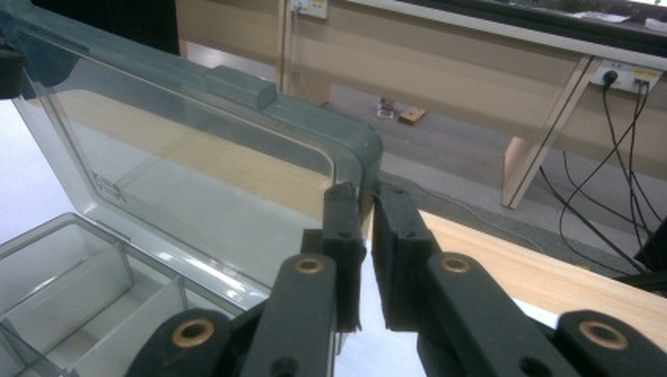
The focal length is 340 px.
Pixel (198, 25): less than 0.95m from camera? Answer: no
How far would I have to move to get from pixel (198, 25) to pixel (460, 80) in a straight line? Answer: Going straight from pixel (198, 25) to pixel (460, 80) covers 1.34m.
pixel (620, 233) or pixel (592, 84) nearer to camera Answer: For pixel (620, 233) versus pixel (592, 84), closer to the camera is pixel (592, 84).
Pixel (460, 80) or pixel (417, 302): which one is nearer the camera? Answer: Comparing how far pixel (460, 80) and pixel (417, 302) are from the camera, the nearer is pixel (417, 302).
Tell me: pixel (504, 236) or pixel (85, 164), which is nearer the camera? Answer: Depth-wise, of pixel (504, 236) and pixel (85, 164), the nearer is pixel (85, 164).
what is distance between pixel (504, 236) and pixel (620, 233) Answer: From pixel (504, 236) to pixel (620, 233) it is 0.58m.
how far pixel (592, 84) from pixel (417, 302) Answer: The distance of pixel (592, 84) from pixel (417, 302) is about 1.46m.
